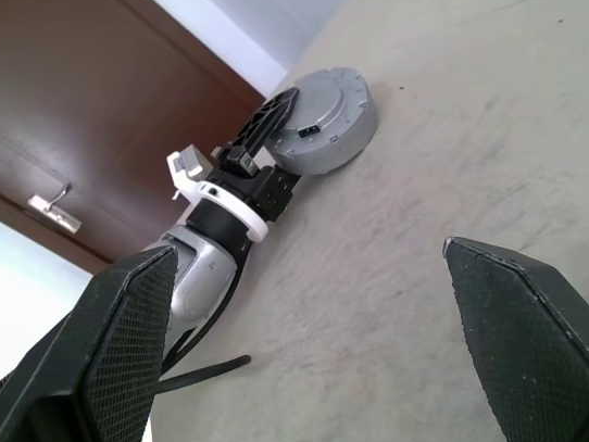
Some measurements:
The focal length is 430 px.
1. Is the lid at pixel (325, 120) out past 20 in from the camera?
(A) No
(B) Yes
(A) No
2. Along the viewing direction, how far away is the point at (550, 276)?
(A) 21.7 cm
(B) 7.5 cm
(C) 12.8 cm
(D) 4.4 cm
(B) 7.5 cm
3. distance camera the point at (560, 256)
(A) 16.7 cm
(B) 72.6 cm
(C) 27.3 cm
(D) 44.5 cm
(A) 16.7 cm
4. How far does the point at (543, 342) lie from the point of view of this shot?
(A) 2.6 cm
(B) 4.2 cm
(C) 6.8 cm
(C) 6.8 cm
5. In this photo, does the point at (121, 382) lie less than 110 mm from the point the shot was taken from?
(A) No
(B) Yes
(B) Yes
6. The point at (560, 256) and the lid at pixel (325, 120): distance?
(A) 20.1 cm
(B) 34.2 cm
(A) 20.1 cm
